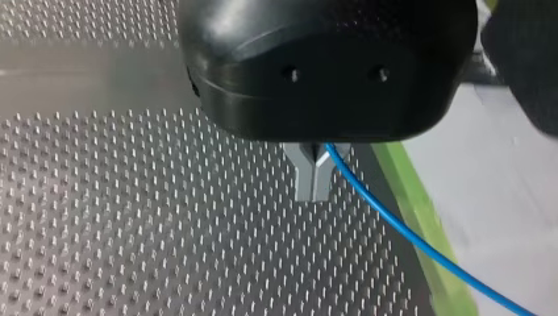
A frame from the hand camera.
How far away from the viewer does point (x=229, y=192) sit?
approximately 46.7cm
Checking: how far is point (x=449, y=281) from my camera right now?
approximately 47.4cm
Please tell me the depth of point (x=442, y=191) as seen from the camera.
approximately 54.5cm
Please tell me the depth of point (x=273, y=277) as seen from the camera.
approximately 42.6cm
